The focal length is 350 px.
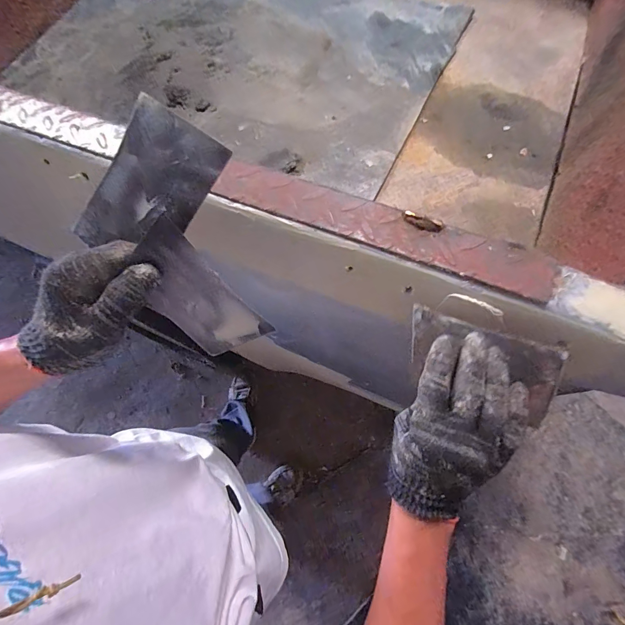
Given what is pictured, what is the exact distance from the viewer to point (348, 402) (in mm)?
1387

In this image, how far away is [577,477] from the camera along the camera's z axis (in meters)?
1.255

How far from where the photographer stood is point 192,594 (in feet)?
1.027

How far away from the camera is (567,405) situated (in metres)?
1.317

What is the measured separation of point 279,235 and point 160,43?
40.69 inches

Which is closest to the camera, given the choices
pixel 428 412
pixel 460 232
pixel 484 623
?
pixel 428 412

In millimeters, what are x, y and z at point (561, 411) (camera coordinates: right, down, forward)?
(950, 379, 1326)

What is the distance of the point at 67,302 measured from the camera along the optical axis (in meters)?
0.245

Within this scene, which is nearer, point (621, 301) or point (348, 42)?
point (621, 301)

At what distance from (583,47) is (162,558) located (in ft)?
4.690

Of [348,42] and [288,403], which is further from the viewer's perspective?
[288,403]

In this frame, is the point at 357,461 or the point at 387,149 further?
the point at 357,461

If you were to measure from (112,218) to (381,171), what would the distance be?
2.723 ft

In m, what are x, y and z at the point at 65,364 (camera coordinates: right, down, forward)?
(-0.185, 0.039, 0.265)

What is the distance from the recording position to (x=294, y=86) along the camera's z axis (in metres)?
1.045

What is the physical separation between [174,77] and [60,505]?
3.747 feet

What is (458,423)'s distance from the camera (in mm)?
283

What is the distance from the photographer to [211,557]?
353 mm

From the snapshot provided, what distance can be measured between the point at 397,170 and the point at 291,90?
412 mm

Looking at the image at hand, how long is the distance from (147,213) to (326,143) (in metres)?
0.832

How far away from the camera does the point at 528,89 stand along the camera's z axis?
96.1cm

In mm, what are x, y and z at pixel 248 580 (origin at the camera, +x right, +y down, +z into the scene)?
(-71, 298, 390)

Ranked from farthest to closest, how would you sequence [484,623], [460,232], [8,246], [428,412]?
1. [8,246]
2. [484,623]
3. [460,232]
4. [428,412]
